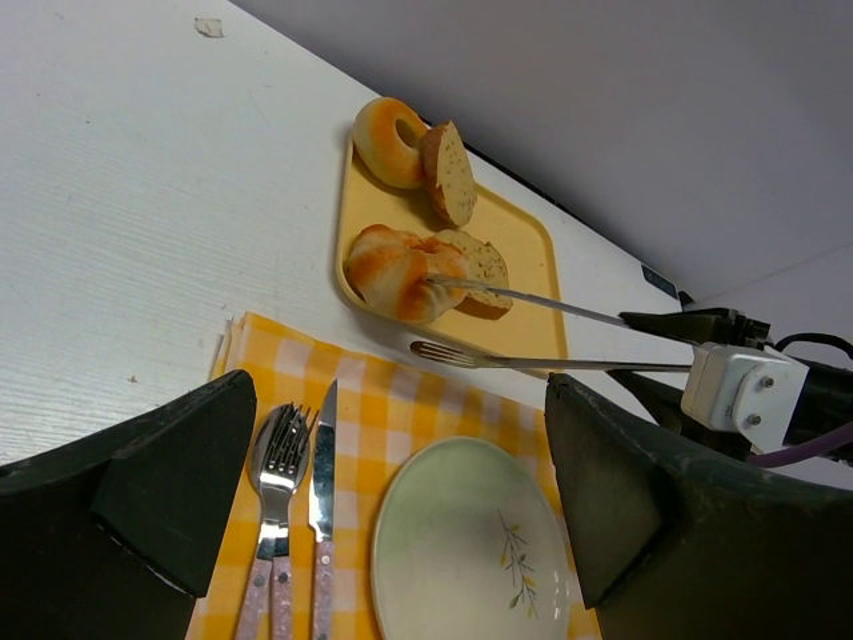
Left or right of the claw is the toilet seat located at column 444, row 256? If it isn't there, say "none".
none
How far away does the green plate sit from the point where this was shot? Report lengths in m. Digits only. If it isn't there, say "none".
0.425
